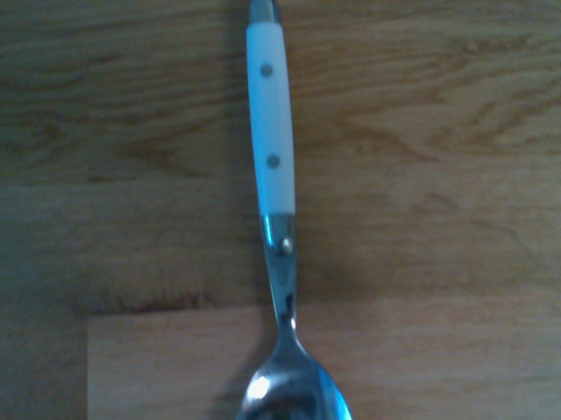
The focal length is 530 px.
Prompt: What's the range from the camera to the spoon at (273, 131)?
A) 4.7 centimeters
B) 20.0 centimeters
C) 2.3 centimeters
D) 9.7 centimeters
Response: B

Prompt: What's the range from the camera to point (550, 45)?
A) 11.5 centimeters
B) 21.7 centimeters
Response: B

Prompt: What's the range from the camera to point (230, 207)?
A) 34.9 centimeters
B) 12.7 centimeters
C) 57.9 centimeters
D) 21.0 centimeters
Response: D

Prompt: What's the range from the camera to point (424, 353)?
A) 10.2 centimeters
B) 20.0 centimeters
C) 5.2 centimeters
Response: B

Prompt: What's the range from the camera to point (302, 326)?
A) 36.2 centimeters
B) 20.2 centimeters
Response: B

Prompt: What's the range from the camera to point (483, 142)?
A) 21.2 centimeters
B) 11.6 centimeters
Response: A

